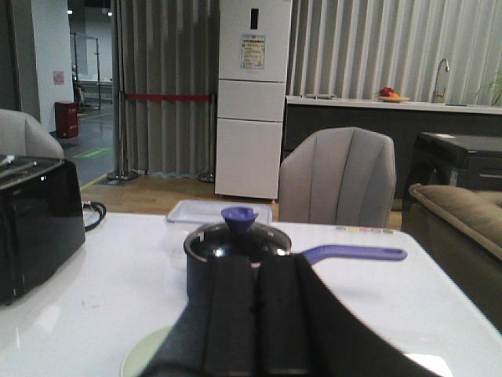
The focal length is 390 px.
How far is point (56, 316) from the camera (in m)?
0.559
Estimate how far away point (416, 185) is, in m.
1.781
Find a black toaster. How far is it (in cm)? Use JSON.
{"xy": [42, 231], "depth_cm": 61.6}
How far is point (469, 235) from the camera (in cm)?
130.7
